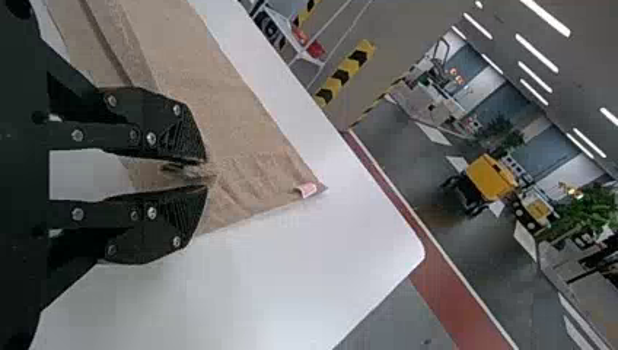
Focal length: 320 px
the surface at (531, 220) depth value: 7.30 m.
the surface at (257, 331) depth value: 0.24 m.
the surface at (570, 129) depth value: 8.41 m.
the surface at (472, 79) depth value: 9.13 m.
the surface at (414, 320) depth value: 1.87 m.
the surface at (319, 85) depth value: 2.46 m.
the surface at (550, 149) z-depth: 8.72 m.
